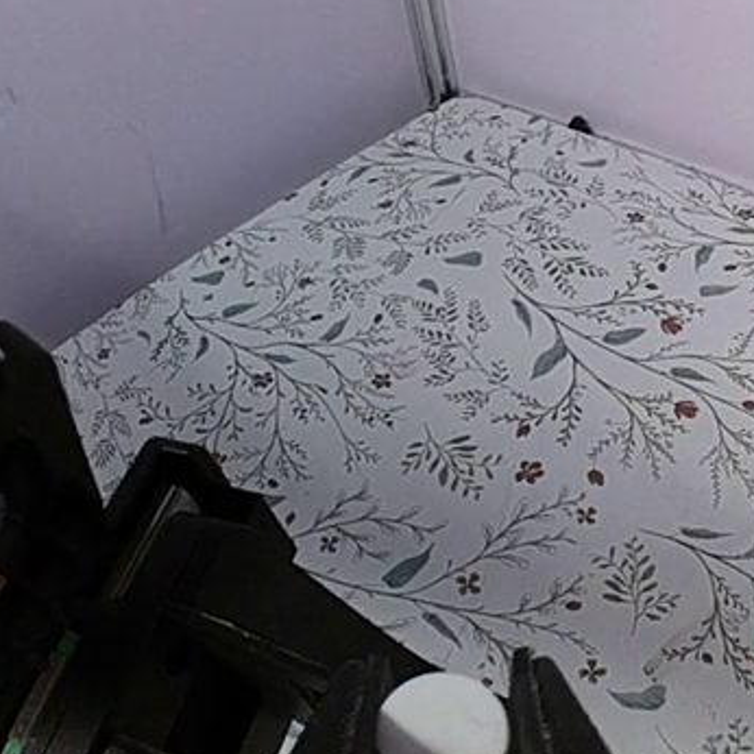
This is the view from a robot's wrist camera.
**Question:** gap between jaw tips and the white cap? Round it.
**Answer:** The gap from the gripper tips to the white cap is around 0.02 m.

